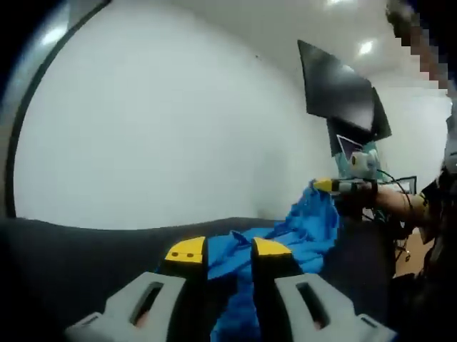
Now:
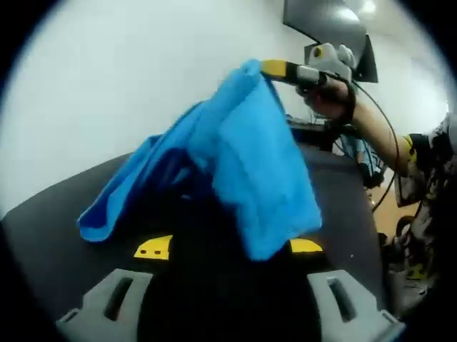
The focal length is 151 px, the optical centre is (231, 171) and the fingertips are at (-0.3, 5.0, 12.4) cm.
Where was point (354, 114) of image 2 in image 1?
[376, 199]
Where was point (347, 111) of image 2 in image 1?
[371, 198]
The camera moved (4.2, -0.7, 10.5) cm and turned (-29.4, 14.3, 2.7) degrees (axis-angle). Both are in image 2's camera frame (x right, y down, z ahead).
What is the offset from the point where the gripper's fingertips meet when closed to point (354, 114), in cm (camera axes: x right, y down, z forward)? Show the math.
Match in image 1: (376, 199)
Lens distortion: too large to triangulate
Estimated depth ~ 18.1 cm
Right of the camera ~ 21.2 cm
Down from the camera ~ -9.8 cm
From the fingertips = (right, down, depth) - fingertips = (21.2, -9.8, 18.1) - (-0.3, 5.0, 12.4) = (21.5, -14.8, 5.7) cm
Would the fingertips close on that exact spot? no
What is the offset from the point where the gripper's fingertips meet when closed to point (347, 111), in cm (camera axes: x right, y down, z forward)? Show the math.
Match in image 1: (371, 198)
Lens distortion: too large to triangulate
Estimated depth ~ 18.4 cm
Right of the camera ~ 19.6 cm
Down from the camera ~ -10.1 cm
From the fingertips = (right, down, depth) - fingertips = (19.6, -10.1, 18.4) - (-0.3, 5.0, 12.4) = (19.9, -15.1, 6.0) cm
Would the fingertips close on that exact spot? no
